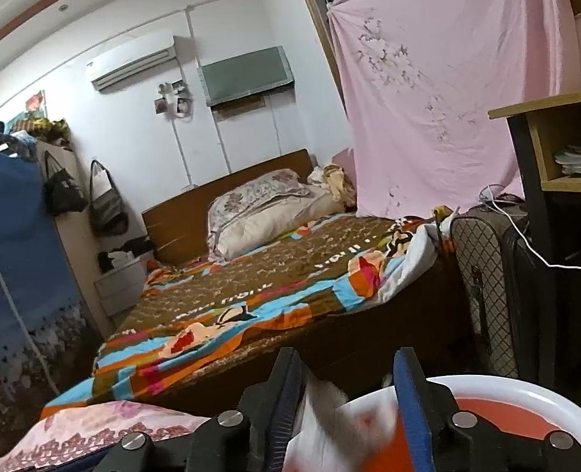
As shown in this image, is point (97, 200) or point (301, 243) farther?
point (97, 200)

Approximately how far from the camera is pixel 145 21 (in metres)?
2.323

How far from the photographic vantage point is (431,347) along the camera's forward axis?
2.374 feet

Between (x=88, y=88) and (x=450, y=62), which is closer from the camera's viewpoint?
(x=450, y=62)

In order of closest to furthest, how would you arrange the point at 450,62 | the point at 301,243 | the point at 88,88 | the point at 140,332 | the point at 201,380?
the point at 201,380
the point at 450,62
the point at 140,332
the point at 301,243
the point at 88,88

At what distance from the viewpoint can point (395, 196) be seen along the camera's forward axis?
150.2 cm

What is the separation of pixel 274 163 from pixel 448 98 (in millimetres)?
1729

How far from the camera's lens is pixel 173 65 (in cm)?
243.1

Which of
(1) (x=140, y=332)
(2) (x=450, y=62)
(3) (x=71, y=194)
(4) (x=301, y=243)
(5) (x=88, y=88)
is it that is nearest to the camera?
(2) (x=450, y=62)

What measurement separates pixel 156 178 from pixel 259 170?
839mm

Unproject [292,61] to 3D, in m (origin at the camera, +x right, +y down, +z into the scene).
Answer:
(-0.034, -1.408, 2.404)

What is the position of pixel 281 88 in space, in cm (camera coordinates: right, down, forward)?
(-10.7, -125.1, 260.9)

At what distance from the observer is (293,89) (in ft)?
8.600

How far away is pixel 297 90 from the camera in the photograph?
2.528 m

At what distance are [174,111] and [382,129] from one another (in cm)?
179.3

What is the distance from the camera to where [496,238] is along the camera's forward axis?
1.856 ft

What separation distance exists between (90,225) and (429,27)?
8.409 feet

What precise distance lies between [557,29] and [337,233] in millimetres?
1194

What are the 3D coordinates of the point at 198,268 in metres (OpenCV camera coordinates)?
(-0.605, 0.203, 2.094)

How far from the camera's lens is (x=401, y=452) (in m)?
0.245

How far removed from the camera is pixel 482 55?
2.502 ft

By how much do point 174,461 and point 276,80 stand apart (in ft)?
9.164
